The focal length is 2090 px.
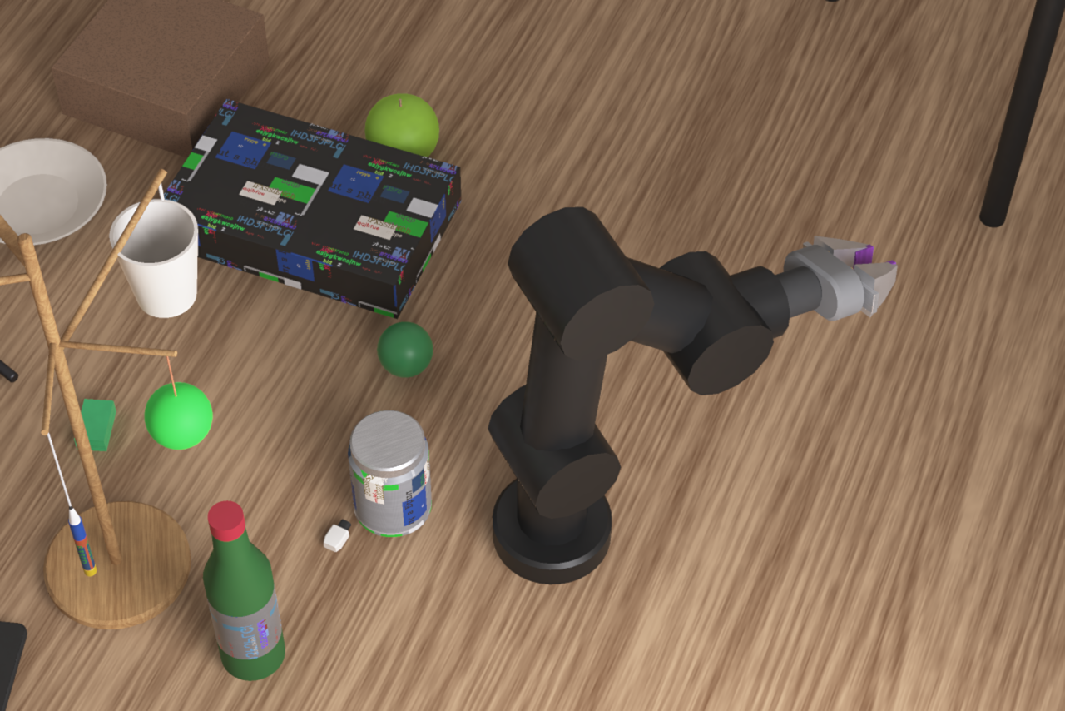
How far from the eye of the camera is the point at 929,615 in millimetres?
1963

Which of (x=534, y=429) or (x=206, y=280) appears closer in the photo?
(x=534, y=429)

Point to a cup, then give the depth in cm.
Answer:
(160, 244), 180.9 cm

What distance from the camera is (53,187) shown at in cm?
227.8

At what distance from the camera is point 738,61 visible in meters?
2.408

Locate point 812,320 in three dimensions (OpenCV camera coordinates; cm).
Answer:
(29.2, -3.6, 217.7)

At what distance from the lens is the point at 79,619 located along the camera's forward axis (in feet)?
6.370

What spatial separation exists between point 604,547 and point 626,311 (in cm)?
35.2

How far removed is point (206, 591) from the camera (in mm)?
1819

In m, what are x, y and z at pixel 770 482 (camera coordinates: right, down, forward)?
(0.233, 0.125, 2.053)

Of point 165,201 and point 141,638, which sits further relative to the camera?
point 141,638

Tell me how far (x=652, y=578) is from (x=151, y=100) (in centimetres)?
77.0

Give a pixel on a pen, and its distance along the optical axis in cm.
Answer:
(81, 543), 175.9 cm

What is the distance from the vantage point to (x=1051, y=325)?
85.61 inches

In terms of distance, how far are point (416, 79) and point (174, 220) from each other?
65.6cm

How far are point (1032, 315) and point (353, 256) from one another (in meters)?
0.710

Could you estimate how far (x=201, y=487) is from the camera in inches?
80.53

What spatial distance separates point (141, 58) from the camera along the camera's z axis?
2301mm

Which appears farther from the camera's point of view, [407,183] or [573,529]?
[407,183]
